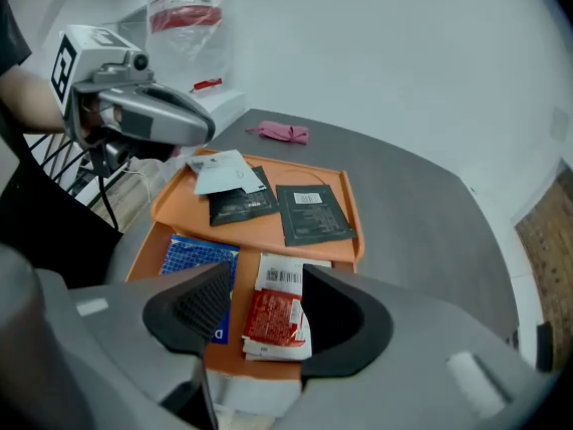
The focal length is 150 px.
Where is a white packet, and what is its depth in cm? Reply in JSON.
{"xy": [221, 173], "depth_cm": 17.2}
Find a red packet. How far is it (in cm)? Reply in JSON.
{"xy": [274, 319], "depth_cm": 13.3}
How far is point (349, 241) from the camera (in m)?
0.15
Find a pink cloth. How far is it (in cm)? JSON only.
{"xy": [282, 131], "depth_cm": 43.5}
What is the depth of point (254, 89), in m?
0.57
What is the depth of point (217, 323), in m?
0.08
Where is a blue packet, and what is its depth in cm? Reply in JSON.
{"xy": [183, 256], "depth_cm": 17.3}
